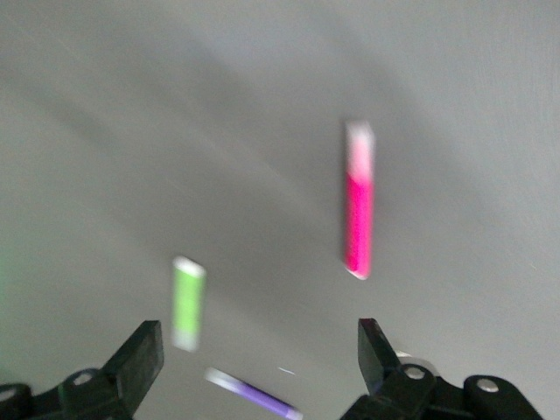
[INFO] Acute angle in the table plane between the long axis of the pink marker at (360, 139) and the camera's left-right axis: 84 deg
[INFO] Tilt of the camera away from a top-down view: 34 deg
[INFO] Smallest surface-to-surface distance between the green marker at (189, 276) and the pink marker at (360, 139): 13.6 cm
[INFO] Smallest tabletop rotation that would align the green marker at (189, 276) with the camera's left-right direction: 79 deg
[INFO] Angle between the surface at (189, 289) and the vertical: 86 deg
